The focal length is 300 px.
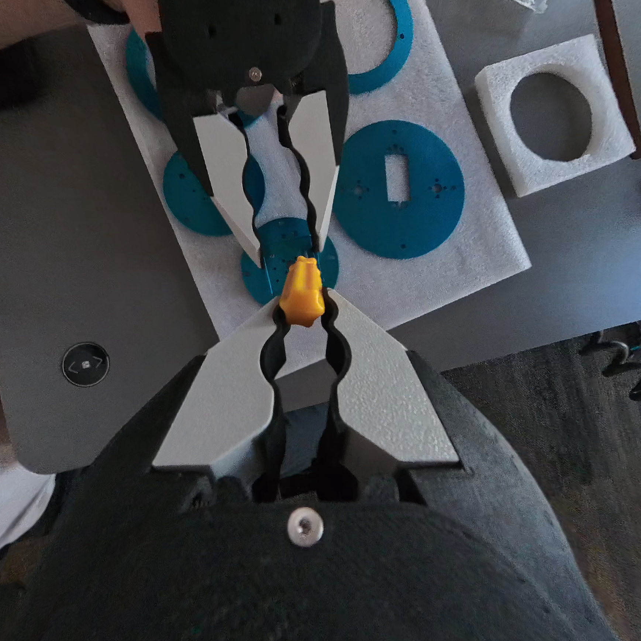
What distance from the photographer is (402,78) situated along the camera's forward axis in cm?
26.5

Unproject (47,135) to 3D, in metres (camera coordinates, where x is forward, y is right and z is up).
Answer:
(0.225, -0.214, 0.144)

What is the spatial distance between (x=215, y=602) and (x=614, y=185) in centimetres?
42.4

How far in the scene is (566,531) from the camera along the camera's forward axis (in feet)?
3.423

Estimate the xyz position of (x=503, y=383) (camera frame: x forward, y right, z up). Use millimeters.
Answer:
(1031, 619, -213)

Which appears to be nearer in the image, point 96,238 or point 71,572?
point 71,572

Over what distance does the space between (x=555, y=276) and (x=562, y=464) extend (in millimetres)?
1115

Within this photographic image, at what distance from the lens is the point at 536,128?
28.5 centimetres

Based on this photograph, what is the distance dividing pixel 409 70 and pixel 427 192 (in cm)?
10.9

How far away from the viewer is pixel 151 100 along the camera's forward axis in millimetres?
232

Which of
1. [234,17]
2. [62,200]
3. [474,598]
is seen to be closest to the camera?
[474,598]

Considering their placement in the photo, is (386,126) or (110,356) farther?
(386,126)

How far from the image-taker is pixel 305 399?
0.816ft

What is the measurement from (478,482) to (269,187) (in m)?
0.246

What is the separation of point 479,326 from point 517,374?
947 millimetres

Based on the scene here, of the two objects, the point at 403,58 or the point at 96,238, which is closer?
the point at 96,238

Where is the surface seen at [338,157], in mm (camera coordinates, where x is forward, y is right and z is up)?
(186, 11, 102)

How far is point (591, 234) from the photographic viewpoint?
0.290 metres

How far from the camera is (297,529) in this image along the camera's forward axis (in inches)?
2.03

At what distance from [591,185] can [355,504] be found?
380 mm

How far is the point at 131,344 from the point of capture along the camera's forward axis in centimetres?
23.1

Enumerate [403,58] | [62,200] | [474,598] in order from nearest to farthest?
1. [474,598]
2. [62,200]
3. [403,58]

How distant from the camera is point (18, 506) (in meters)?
0.265
